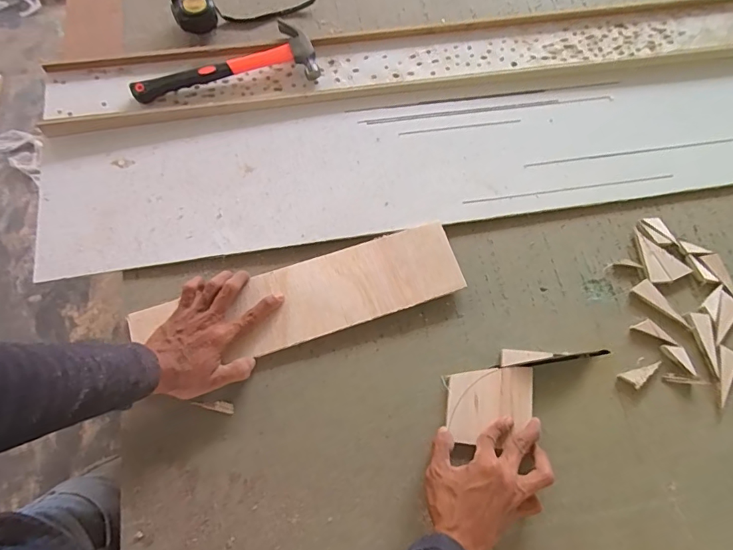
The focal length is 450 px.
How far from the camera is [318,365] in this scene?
56.1cm

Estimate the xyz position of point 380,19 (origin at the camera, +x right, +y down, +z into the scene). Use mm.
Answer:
(22, -411, 732)

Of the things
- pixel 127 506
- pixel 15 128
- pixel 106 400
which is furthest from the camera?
pixel 15 128

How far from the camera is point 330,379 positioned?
556mm

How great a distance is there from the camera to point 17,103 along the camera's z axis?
5.010 feet

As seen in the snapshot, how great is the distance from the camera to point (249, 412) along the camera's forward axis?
539mm

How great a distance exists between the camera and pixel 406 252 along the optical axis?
1.943ft

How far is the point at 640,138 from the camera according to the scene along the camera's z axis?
2.156ft

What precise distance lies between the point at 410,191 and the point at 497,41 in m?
0.291

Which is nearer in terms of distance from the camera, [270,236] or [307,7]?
[270,236]

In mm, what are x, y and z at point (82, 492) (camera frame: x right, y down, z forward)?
(-346, 265, 554)

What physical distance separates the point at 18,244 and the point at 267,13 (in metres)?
1.189

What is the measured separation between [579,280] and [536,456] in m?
0.238

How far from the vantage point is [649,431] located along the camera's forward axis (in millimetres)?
545

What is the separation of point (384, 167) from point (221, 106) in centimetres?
25.2

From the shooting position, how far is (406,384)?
0.557 metres

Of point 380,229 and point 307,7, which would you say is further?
point 307,7

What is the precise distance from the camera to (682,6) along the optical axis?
72.2cm

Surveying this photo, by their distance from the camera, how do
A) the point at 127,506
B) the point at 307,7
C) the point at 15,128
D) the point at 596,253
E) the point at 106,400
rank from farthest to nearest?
the point at 15,128
the point at 307,7
the point at 596,253
the point at 127,506
the point at 106,400

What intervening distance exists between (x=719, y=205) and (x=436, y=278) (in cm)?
42.0

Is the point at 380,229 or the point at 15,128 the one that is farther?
the point at 15,128

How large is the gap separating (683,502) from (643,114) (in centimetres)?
51.9

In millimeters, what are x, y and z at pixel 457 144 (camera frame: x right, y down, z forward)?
(130, -186, 650)
